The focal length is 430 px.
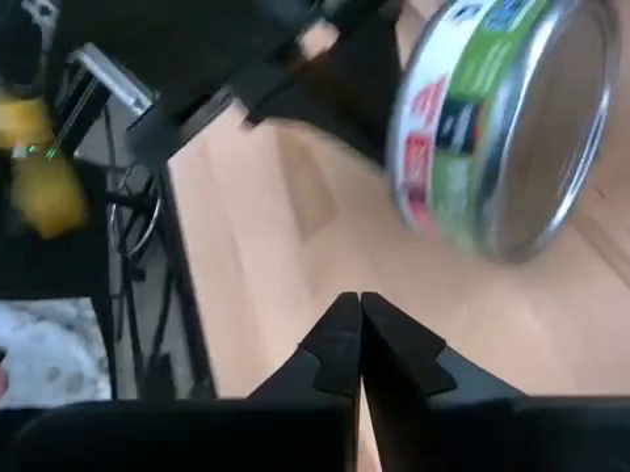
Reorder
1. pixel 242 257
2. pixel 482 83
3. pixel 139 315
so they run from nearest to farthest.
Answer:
pixel 482 83, pixel 242 257, pixel 139 315

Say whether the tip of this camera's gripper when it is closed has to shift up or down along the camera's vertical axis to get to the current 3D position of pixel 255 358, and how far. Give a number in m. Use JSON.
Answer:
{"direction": "down", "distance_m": 0.055}

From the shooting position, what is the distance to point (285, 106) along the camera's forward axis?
165mm

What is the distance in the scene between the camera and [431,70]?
114 mm

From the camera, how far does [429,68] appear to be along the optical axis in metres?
0.11

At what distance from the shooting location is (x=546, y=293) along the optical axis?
0.16 metres

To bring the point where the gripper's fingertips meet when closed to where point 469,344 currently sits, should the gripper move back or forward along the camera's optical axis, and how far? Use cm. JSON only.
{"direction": "forward", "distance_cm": 6.5}

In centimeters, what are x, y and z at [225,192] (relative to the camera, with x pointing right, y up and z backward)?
(-6.5, 3.2, -31.3)

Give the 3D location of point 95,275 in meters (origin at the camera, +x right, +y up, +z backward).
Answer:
(-1.092, -0.199, -2.128)

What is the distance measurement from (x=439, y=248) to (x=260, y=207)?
13.1cm

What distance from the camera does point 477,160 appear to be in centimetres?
10.9

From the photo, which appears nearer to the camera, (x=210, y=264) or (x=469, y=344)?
(x=469, y=344)

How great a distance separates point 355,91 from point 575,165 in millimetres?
85

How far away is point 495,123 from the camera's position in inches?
4.12

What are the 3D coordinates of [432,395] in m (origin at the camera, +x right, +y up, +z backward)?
(0.016, -0.022, -0.058)

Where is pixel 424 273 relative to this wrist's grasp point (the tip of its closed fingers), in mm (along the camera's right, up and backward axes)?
(38, 2, -86)

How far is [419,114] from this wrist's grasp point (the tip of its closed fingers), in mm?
55

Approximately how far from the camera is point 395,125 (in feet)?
0.40

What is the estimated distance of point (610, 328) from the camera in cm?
14.3

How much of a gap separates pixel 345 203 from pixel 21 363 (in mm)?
1999

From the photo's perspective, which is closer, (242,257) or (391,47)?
(391,47)

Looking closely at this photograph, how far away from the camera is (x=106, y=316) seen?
6.862 feet

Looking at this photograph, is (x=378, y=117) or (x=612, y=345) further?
(x=378, y=117)

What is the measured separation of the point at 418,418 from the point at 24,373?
2113mm

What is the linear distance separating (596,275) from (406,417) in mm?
121

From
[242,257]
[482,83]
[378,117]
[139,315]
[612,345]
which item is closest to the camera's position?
[482,83]

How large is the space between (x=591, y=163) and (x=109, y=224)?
240.1 cm
